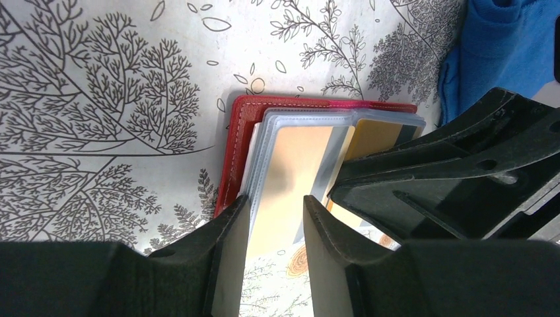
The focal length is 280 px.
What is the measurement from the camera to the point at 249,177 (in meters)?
0.140

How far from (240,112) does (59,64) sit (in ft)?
0.208

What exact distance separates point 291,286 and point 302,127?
6.43 inches

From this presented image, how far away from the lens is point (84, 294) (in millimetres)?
30

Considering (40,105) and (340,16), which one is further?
(340,16)

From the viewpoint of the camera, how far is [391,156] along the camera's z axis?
6.86 inches

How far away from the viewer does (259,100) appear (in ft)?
0.420

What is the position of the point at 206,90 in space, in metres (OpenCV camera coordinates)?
(-0.030, -0.029, 0.115)

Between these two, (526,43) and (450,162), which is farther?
(526,43)

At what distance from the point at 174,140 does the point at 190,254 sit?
0.061 m

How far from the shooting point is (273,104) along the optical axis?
0.437ft

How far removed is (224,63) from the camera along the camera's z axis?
0.114 meters

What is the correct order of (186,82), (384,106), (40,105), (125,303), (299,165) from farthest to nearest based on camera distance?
1. (384,106)
2. (299,165)
3. (186,82)
4. (40,105)
5. (125,303)

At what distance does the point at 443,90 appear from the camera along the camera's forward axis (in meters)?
0.225

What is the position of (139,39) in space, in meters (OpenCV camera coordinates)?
(-0.047, -0.040, 0.093)

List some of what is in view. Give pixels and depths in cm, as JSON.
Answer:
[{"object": "tan credit card", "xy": [297, 159], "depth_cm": 15.1}]

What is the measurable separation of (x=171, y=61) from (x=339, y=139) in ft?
0.322

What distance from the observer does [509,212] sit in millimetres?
141
